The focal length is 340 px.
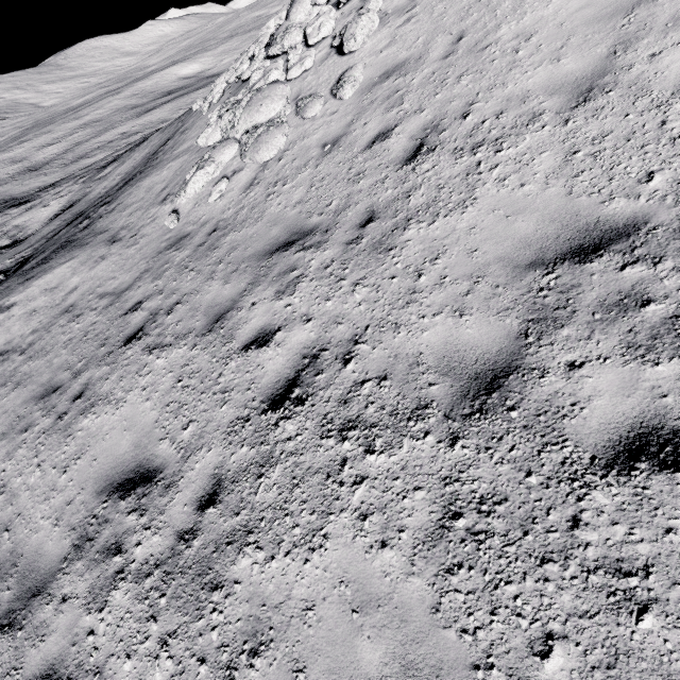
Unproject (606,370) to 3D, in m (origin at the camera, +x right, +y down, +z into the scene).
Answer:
(2.14, 0.24, 2.73)

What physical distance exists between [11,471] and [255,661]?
5.82 m

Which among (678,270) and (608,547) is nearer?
(608,547)

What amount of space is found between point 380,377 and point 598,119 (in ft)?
13.1

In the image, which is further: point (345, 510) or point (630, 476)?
point (345, 510)

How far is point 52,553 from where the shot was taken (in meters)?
4.37

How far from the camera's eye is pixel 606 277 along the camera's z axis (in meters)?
3.10

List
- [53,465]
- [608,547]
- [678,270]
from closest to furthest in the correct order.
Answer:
[608,547] < [678,270] < [53,465]

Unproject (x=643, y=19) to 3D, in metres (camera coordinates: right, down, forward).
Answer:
(3.91, -4.13, 4.38)

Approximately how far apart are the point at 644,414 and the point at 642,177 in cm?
255

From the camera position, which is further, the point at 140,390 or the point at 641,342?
the point at 140,390

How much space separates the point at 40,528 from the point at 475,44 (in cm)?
1015

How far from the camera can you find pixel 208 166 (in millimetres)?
9070

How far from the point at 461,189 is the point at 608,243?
190 centimetres

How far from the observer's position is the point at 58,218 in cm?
2055

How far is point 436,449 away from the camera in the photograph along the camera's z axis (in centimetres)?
297

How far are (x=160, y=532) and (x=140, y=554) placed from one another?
30 cm

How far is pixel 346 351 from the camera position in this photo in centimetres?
396

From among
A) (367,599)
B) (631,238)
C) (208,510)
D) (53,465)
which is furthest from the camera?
(53,465)

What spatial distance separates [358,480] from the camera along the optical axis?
3129 mm

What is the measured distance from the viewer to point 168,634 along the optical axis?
3160 mm

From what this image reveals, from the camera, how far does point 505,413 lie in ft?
9.46

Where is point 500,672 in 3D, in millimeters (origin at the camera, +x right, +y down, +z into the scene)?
(1004, 2071, 2121)
